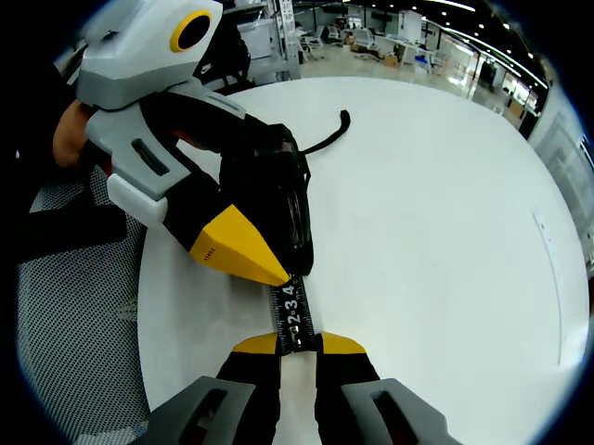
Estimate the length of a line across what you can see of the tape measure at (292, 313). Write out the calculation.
Actual size ~ 2.1 cm
Edges: (274, 317), (309, 311)
Size in pixels = sqrt((309 - 274)**2 + (317 - 311)**2) = 36 px
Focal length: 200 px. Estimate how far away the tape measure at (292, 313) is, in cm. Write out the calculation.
Distance = focal length * actual size / size in pixels = 200 * 2.1 / 36 = 11.7 cm
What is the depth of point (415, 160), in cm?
19.3
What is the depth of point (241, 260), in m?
0.095
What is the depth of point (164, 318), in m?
0.138
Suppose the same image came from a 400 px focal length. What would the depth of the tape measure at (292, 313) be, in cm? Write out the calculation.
Distance = focal length * actual size / size in pixels = 400 * 2.1 / 36 = 23.3 cm
